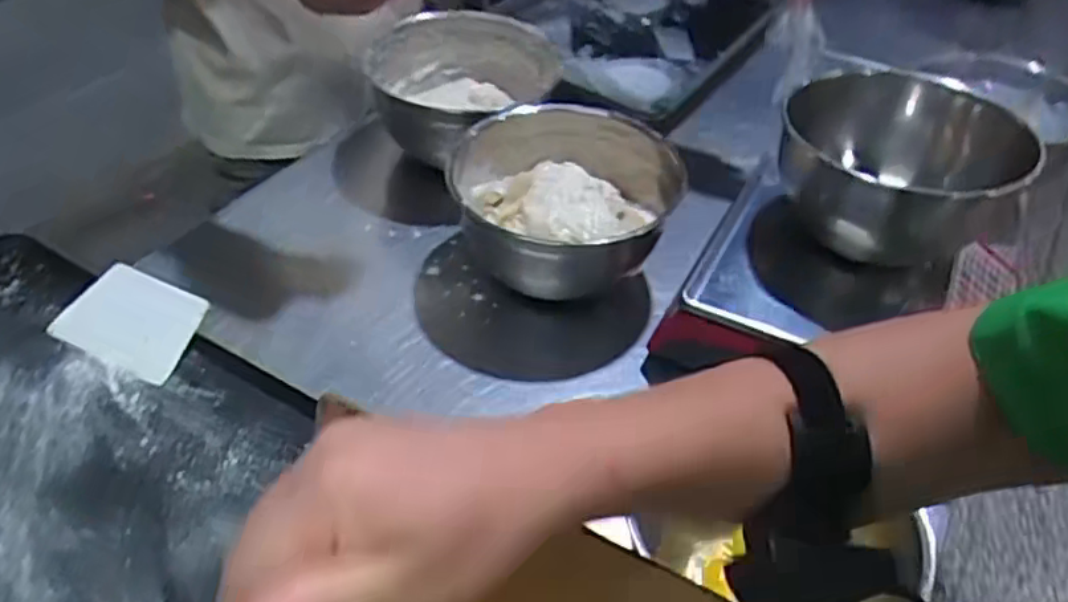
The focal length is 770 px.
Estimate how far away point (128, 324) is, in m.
0.780
